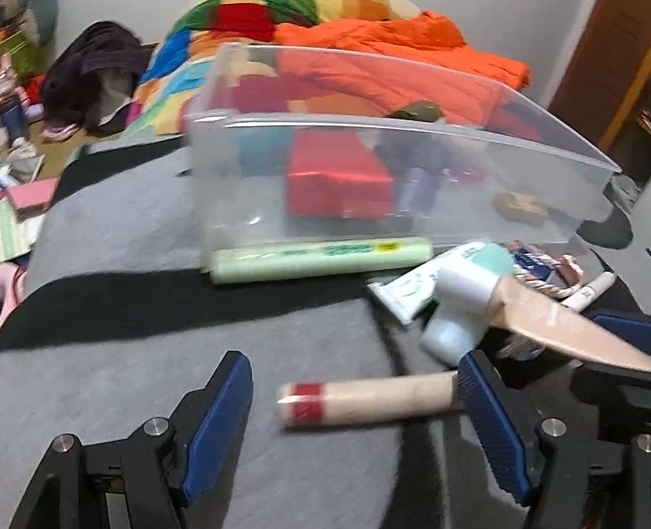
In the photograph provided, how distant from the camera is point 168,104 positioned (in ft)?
1.54

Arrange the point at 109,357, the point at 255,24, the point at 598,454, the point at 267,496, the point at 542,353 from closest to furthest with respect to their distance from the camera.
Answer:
the point at 598,454
the point at 267,496
the point at 109,357
the point at 542,353
the point at 255,24

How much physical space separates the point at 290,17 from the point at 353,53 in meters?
0.64

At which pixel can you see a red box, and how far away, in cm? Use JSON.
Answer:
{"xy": [339, 177], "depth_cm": 14.5}

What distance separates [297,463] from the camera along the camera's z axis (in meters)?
0.11

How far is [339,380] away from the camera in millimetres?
132

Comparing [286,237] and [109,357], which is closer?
[109,357]

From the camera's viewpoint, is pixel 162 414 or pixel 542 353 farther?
pixel 542 353

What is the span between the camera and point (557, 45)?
1651mm

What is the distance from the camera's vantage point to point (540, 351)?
14.3 cm

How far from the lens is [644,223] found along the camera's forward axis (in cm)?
98.0

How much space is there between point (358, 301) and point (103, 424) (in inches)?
4.86

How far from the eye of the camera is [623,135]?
40.49 inches

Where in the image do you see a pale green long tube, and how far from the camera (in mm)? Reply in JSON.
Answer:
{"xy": [322, 260], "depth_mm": 161}

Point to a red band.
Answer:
(307, 403)

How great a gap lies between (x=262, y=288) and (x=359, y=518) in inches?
4.15

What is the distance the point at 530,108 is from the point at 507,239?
13.9 cm

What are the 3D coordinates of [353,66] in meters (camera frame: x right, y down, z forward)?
(0.020, -0.158, 0.249)

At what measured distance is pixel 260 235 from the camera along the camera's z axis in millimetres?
159

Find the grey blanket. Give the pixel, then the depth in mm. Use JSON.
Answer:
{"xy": [185, 354], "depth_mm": 131}

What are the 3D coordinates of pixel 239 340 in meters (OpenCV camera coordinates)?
(-0.036, 0.031, 0.139)
